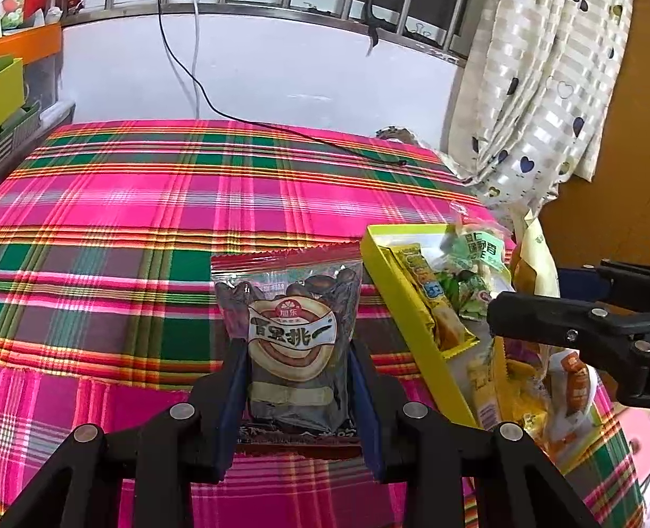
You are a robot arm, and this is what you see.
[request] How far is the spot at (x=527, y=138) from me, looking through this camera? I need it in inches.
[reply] 29.3 in
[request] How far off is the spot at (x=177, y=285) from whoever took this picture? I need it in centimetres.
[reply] 25.0 cm
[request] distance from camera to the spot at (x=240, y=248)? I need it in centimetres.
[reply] 29.9 cm
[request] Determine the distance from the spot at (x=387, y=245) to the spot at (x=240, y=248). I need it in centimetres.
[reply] 14.7 cm
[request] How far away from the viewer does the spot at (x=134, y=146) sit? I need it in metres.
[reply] 0.403 m
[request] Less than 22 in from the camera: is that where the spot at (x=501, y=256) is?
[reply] yep
